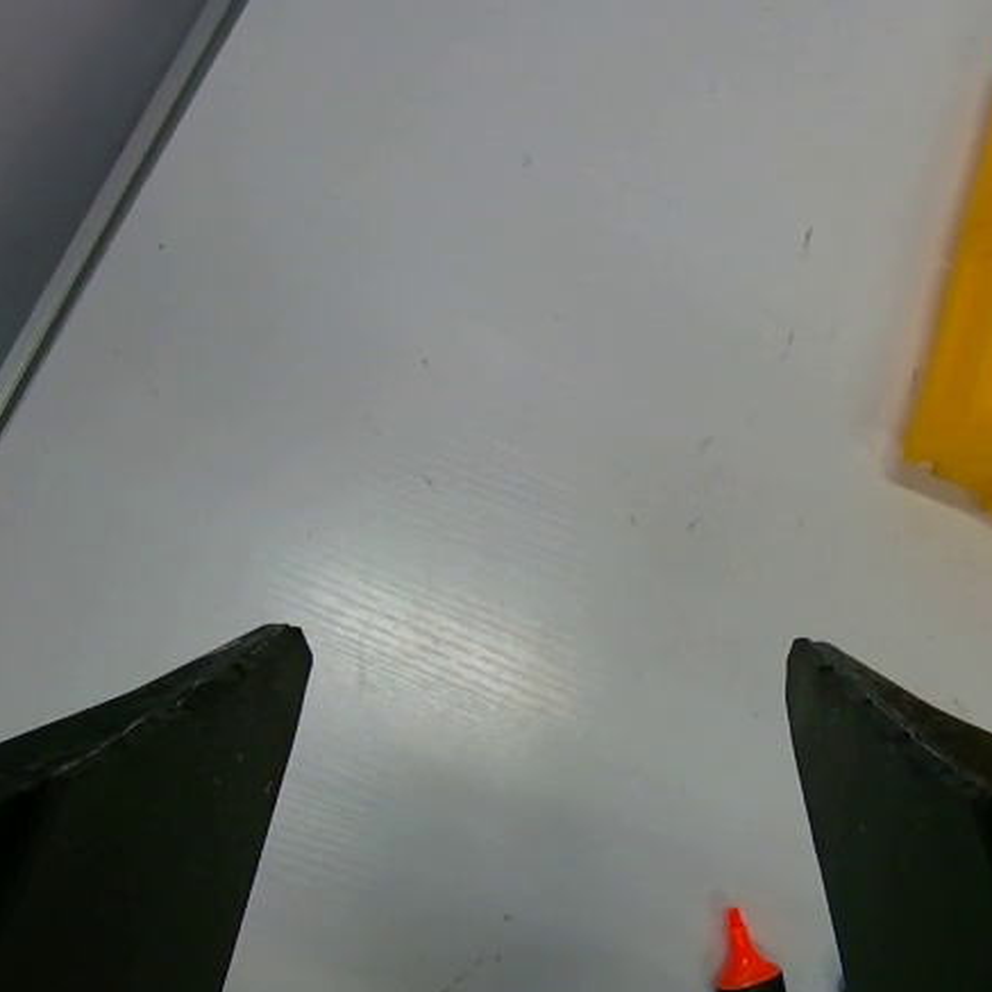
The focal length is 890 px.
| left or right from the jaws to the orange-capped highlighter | Right. |
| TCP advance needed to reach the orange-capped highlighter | 1.0 cm. |
